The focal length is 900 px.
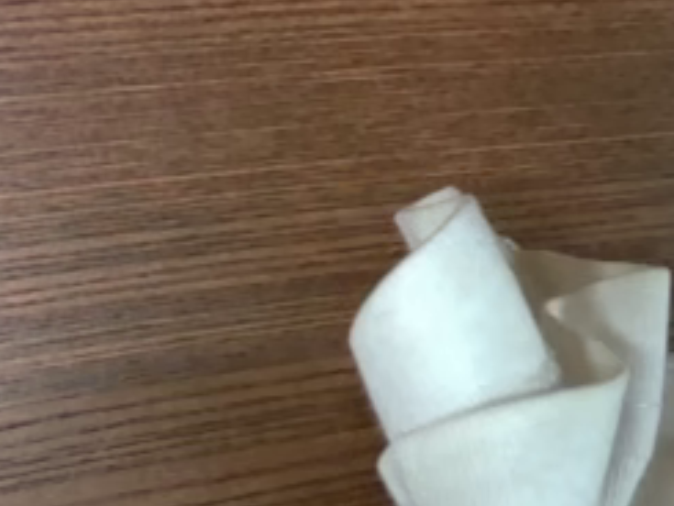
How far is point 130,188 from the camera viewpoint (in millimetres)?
156

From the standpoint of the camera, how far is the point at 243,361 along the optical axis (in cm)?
15.7

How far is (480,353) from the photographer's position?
0.332 feet

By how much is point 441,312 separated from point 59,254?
77 mm

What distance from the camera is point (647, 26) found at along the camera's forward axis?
6.26 inches

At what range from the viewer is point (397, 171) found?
158 millimetres

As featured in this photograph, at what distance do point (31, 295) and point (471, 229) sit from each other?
82 millimetres

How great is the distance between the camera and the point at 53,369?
0.156m

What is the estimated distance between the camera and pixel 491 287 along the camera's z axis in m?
0.103

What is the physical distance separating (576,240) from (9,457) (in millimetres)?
102

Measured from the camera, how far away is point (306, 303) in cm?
15.8

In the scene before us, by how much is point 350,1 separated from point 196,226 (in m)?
0.046

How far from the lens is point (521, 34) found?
158 mm

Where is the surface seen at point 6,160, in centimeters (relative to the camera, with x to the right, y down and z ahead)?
(-5.1, -1.4, 15.5)

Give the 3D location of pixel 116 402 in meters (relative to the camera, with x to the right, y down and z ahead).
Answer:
(-0.035, 0.025, 0.156)

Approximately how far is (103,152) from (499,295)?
0.079 meters

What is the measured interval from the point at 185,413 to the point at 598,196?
82 mm

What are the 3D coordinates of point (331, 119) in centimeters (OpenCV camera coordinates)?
(0.0, -2.3, 15.7)
